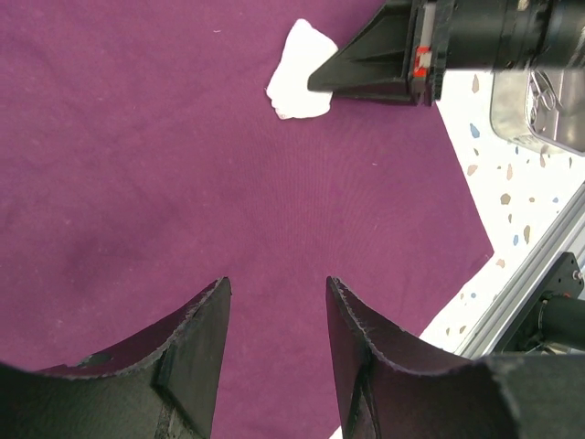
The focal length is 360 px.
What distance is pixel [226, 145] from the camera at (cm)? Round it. 27 cm
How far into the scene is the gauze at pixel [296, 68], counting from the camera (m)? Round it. 0.29 m
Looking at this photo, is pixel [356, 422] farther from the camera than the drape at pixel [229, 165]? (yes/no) No
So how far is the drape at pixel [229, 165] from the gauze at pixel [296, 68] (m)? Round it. 0.10 m
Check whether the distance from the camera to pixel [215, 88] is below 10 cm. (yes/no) No
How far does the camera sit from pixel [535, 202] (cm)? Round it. 47 cm
